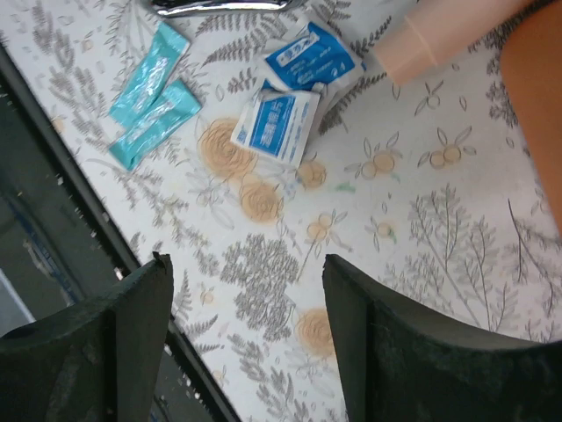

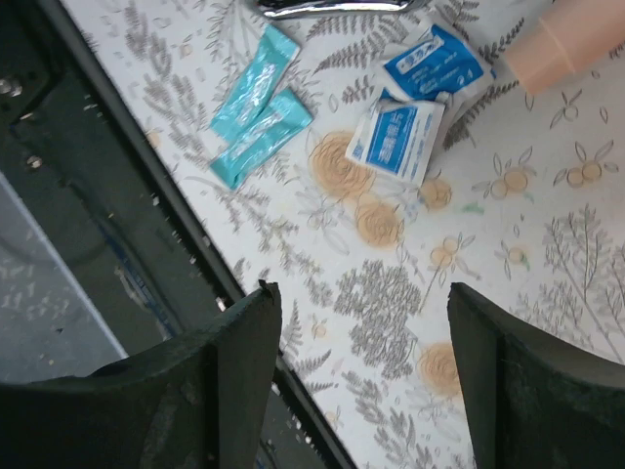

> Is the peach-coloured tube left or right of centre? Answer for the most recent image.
right
